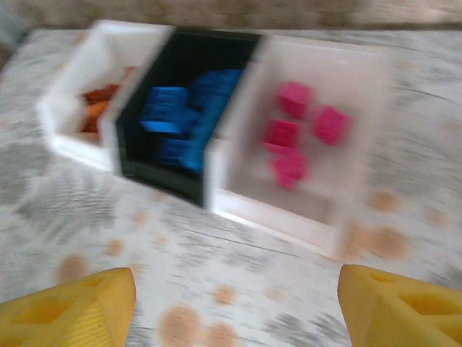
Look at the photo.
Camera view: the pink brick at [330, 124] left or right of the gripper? right
